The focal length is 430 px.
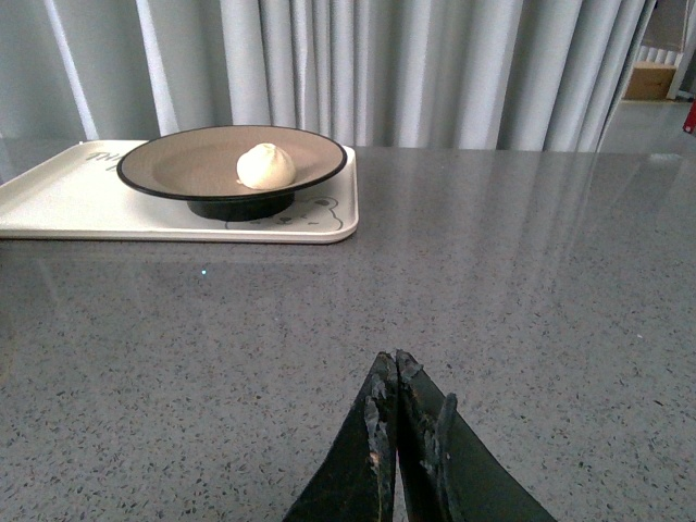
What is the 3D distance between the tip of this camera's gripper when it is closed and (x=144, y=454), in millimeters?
170

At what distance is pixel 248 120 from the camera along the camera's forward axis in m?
0.643

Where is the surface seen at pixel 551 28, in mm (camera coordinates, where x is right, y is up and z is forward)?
(275, 322, 581)

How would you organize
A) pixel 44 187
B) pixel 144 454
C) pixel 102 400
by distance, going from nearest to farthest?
pixel 144 454 < pixel 102 400 < pixel 44 187

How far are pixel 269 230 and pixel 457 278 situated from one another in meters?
0.181

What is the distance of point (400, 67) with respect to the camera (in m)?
0.625

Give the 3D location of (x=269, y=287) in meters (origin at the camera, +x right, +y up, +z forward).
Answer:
(-0.062, -0.017, 0.337)

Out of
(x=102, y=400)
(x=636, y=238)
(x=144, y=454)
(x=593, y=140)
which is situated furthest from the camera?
(x=593, y=140)

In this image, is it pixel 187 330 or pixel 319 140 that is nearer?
pixel 187 330

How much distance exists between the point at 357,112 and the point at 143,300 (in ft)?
1.463

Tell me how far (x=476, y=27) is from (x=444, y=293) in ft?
1.484

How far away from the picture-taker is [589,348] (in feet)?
0.931

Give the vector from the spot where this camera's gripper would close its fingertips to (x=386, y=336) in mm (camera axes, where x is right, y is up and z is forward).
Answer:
(18, -25, 190)

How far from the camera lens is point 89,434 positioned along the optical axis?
0.722 ft

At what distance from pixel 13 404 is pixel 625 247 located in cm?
48.7

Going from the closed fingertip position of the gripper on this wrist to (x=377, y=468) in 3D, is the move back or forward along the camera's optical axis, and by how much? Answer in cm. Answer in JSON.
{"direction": "back", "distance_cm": 3.6}

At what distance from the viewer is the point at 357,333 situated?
0.958ft

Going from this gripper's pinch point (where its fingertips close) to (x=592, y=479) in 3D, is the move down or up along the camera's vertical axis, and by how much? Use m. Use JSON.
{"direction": "down", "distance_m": 0.079}

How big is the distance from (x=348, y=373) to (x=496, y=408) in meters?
0.086

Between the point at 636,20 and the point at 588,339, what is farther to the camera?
the point at 636,20

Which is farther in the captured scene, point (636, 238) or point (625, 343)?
point (636, 238)

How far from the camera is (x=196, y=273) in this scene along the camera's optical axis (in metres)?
0.352

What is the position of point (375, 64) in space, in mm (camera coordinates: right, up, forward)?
(39, 286, 612)

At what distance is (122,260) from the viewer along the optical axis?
368 millimetres

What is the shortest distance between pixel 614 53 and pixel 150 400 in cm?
69.0

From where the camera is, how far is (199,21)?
596 mm

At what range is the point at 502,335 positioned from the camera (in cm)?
29.3
